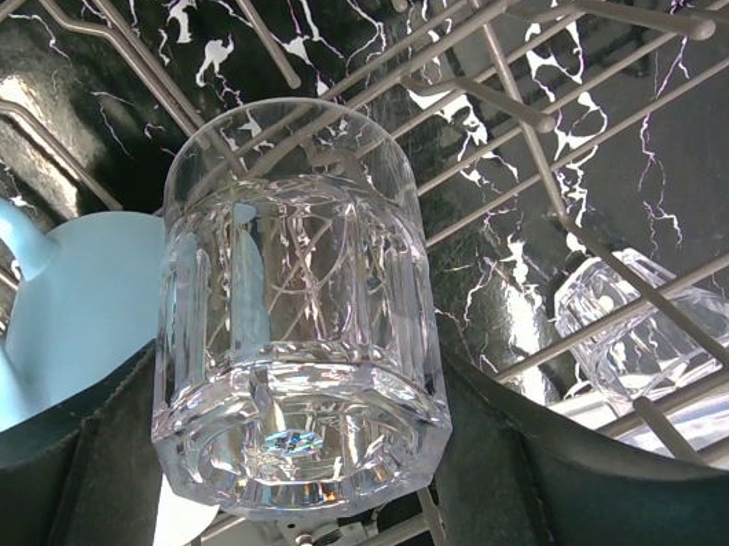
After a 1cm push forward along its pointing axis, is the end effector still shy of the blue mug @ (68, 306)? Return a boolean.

True

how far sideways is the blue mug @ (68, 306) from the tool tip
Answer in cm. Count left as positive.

7.4

